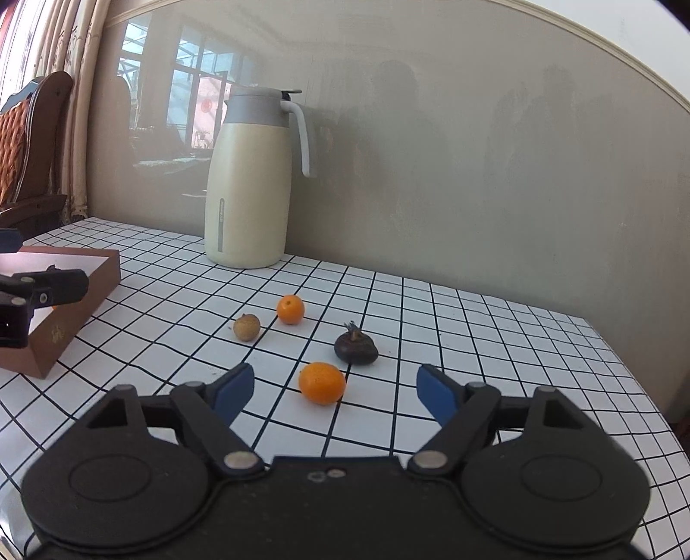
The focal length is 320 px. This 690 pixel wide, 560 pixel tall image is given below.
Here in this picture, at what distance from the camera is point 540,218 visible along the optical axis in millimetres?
476

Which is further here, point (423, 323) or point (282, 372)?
point (423, 323)

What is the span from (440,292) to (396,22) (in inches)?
18.90

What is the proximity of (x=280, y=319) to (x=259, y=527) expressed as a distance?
31.6cm

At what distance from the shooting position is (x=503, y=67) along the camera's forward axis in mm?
391

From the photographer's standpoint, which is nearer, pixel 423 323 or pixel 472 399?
pixel 472 399

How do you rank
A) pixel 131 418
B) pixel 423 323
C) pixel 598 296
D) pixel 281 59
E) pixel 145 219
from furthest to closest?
pixel 145 219, pixel 598 296, pixel 281 59, pixel 423 323, pixel 131 418

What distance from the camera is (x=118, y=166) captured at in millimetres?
601

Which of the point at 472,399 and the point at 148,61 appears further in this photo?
the point at 148,61

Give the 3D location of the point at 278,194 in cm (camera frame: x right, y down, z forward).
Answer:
(-8.9, -14.6, 45.4)

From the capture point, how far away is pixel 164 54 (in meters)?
0.481

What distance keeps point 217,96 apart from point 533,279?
0.693 metres

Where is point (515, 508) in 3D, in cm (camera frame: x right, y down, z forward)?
(3.0, 3.7, 4.0)

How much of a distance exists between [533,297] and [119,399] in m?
0.626

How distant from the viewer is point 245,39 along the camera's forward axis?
1.483 feet

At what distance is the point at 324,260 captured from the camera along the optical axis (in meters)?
0.586

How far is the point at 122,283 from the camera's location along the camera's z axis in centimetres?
37.5

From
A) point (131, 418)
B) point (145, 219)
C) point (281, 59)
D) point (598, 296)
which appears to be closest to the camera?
point (131, 418)

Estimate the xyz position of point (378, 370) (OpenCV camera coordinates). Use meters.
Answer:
(0.038, 0.074, 0.304)

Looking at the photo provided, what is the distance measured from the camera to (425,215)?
521mm

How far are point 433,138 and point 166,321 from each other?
0.474m

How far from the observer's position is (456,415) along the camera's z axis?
2.94 inches

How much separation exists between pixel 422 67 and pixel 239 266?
44.6 cm
